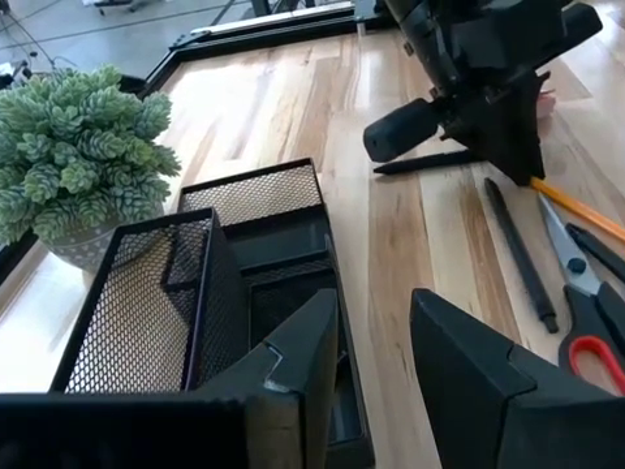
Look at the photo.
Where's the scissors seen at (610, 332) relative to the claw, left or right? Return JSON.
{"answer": "right"}
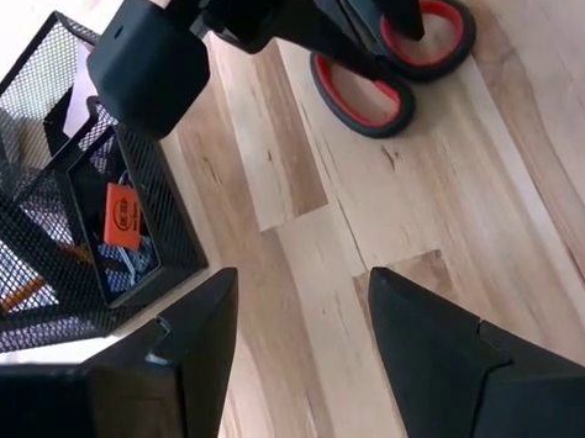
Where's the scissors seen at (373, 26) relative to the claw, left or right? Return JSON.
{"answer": "right"}
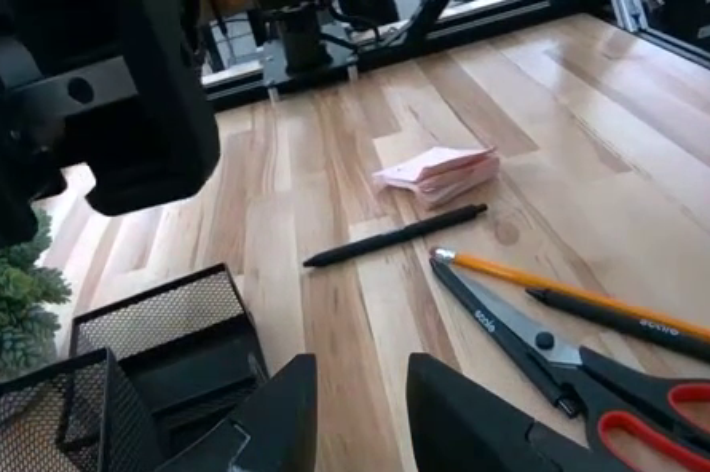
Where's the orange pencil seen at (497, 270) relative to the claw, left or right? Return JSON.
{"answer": "right"}
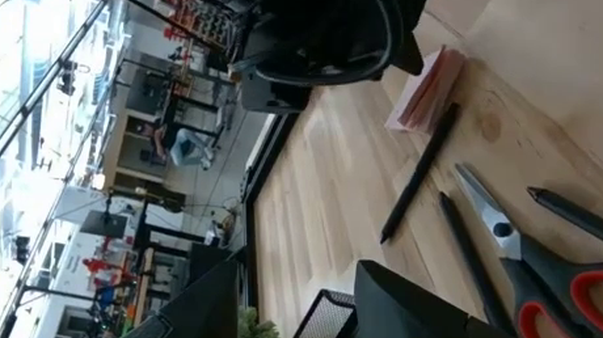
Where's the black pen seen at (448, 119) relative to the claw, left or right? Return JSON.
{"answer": "right"}
